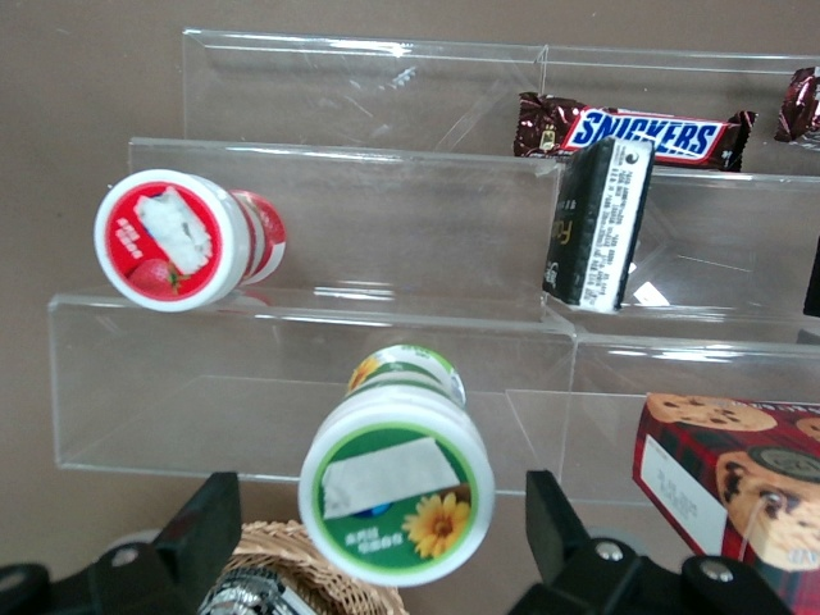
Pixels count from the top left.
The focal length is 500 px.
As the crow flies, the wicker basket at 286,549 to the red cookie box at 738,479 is 28 centimetres.
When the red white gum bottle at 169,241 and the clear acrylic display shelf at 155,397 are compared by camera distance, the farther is the clear acrylic display shelf.
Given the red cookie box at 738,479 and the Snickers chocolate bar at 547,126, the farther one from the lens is the Snickers chocolate bar.
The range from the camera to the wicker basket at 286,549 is 33 centimetres.
